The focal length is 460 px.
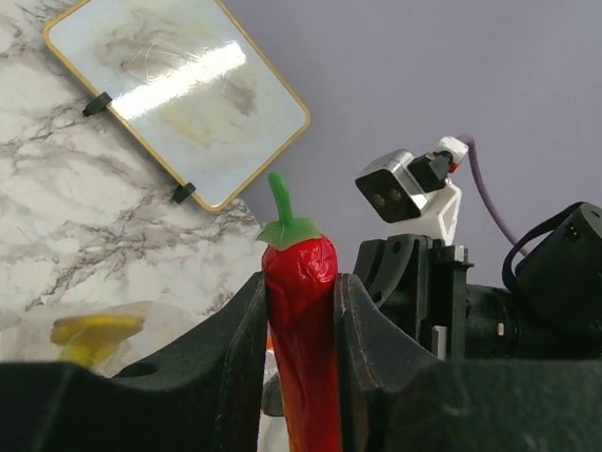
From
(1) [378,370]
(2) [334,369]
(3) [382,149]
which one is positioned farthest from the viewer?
(3) [382,149]

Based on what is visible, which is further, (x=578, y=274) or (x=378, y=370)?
(x=578, y=274)

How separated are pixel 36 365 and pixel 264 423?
566 millimetres

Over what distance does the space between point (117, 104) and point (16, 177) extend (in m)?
0.164

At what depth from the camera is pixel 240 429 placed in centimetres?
9.0

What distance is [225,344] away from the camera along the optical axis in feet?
0.287

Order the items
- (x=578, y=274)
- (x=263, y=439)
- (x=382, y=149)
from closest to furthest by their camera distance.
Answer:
(x=578, y=274) → (x=263, y=439) → (x=382, y=149)

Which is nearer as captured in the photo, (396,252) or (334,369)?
(334,369)

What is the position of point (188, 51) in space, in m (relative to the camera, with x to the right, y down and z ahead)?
(-0.147, -0.231, 0.609)

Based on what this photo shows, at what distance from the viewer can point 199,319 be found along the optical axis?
55.3 cm

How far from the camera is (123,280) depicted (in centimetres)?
49.8

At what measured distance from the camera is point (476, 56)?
2.036 ft

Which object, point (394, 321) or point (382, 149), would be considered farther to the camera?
point (382, 149)

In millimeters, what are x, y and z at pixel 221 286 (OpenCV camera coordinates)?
(-105, 80, 613)

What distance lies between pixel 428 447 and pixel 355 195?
0.716 m

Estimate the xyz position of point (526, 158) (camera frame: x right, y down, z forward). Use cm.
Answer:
(32.5, -9.7, 63.6)

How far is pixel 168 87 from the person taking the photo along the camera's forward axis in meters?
0.600

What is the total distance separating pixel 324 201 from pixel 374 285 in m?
0.516

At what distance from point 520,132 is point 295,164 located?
0.351 metres

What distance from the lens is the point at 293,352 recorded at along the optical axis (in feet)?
0.466

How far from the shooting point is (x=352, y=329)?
9.5 cm

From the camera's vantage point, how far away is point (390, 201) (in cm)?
30.0

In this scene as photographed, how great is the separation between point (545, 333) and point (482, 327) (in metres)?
0.052
